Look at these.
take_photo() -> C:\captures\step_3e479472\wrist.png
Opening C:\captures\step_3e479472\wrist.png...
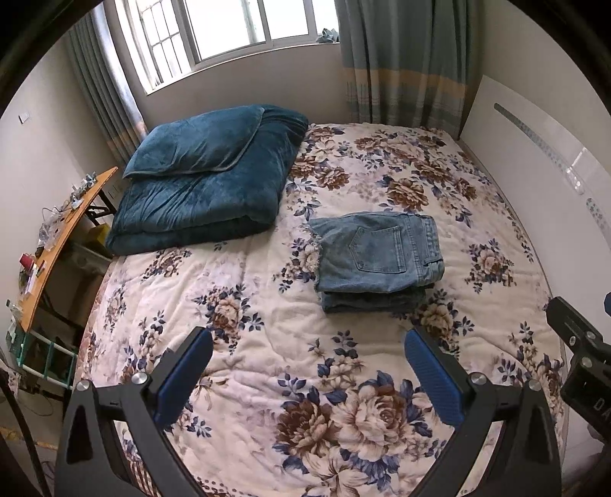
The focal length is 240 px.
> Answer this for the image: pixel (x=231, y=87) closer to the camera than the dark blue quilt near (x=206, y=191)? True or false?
false
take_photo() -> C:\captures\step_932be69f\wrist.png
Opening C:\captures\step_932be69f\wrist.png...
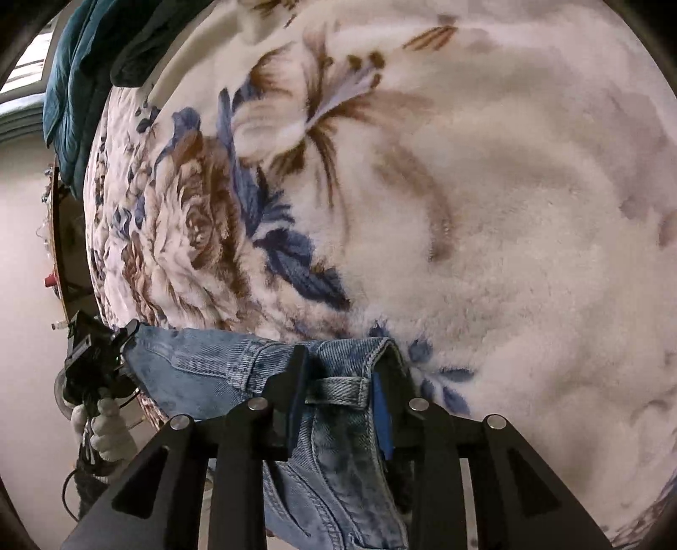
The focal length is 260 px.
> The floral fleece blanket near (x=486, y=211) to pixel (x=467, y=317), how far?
4.2 centimetres
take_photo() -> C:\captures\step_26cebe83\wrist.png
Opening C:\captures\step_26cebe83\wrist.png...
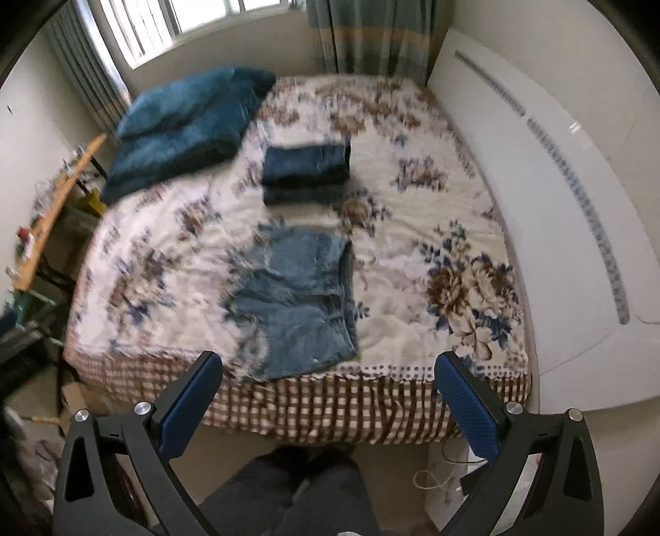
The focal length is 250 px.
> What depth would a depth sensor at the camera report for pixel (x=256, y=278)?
65.5 centimetres
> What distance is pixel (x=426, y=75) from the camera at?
114.3 centimetres
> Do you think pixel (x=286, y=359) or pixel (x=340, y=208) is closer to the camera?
pixel (x=286, y=359)
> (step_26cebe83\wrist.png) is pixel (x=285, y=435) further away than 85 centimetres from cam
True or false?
false
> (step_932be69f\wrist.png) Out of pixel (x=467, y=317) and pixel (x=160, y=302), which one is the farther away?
pixel (x=160, y=302)
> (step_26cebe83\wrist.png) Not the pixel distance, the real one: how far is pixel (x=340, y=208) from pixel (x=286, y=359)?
46.3 centimetres
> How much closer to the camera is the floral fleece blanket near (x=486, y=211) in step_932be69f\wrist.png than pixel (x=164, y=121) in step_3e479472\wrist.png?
117.6 centimetres
